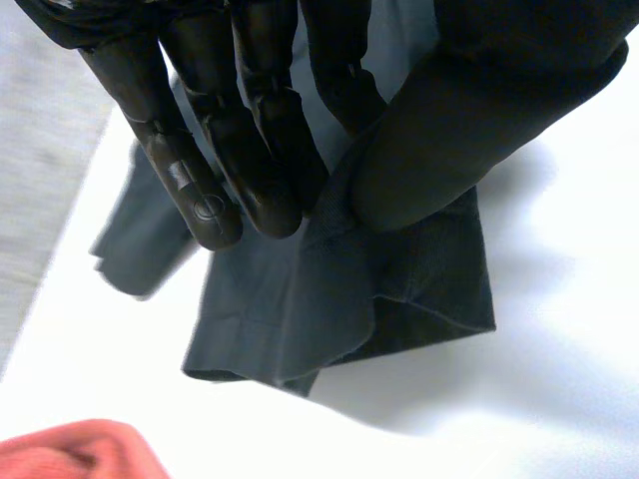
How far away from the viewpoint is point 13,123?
26.54 inches

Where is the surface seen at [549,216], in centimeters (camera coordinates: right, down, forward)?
(14.8, -1.7, 25.2)

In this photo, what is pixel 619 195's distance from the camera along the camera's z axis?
0.238 m

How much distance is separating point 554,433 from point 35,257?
0.781m

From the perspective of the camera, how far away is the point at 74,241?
0.638m

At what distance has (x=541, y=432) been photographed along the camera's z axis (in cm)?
20.7

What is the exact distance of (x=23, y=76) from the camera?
2.277 feet

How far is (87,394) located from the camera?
0.404 m

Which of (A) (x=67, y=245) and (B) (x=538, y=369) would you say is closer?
(B) (x=538, y=369)

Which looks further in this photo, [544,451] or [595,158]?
[595,158]

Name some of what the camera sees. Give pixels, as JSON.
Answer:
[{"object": "cloth", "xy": [349, 288]}]

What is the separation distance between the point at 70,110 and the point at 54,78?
0.200 ft

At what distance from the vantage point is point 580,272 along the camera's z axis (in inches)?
9.06

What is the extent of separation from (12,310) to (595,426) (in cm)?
78.7

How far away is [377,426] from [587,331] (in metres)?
0.134

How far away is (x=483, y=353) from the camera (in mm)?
236

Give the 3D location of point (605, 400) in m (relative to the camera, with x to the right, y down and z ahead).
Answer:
(0.147, 0.082, 0.201)

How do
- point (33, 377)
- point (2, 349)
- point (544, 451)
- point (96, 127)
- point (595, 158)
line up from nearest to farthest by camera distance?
point (544, 451), point (595, 158), point (33, 377), point (2, 349), point (96, 127)
